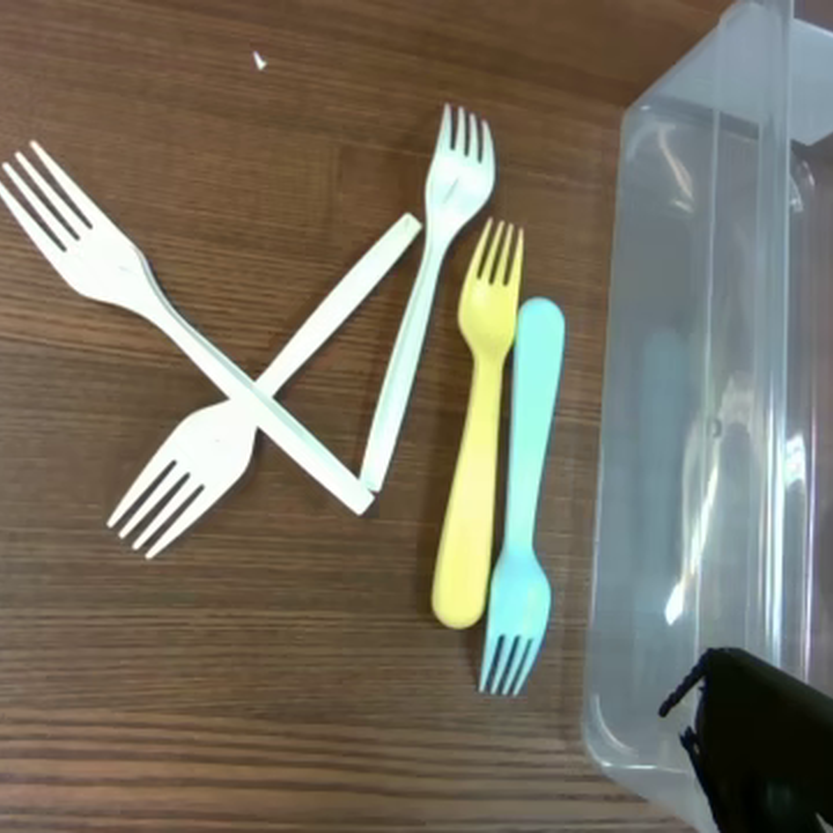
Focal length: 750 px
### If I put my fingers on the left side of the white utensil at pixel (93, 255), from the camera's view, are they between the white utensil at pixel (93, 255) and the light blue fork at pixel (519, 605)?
no

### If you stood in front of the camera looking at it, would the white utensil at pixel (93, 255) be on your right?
yes

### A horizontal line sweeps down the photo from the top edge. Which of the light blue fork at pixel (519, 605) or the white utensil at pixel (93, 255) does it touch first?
the white utensil

